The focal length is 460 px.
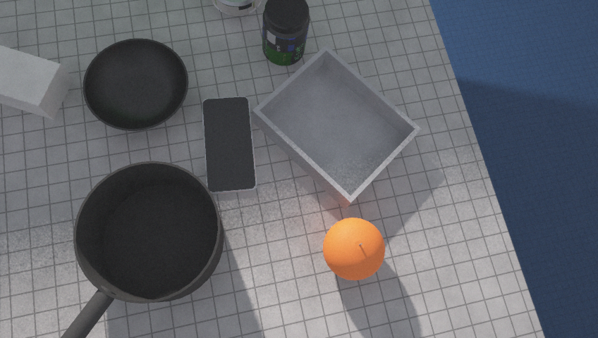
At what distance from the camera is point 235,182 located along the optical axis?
26.02 inches

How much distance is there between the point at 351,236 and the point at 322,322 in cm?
13.2

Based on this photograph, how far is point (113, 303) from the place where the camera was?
608 millimetres

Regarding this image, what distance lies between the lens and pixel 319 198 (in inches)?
26.49

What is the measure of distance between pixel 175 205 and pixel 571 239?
4.679ft

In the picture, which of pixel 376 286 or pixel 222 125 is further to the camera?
pixel 222 125

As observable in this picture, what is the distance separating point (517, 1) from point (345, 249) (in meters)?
1.663

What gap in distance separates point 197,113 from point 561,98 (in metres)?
1.523

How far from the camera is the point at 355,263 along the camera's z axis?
57.9 centimetres

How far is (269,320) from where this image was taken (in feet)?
2.029

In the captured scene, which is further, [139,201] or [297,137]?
[297,137]

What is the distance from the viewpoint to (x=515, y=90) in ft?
5.573

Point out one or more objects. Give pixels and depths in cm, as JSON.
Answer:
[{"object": "bowl", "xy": [135, 84], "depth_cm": 69.6}, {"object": "phone", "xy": [228, 145], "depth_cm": 67.6}, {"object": "jar", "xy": [285, 30], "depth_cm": 63.7}, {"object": "tray", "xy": [334, 125], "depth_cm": 70.5}]

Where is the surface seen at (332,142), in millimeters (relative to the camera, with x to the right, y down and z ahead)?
(51, -40, 697)

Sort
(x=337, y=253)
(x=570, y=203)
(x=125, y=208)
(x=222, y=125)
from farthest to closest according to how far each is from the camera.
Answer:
(x=570, y=203) → (x=222, y=125) → (x=125, y=208) → (x=337, y=253)

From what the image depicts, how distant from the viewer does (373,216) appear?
2.205 feet

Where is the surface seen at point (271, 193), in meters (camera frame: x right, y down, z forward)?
(-0.040, 0.035, 0.669)

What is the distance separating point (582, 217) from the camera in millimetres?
1576
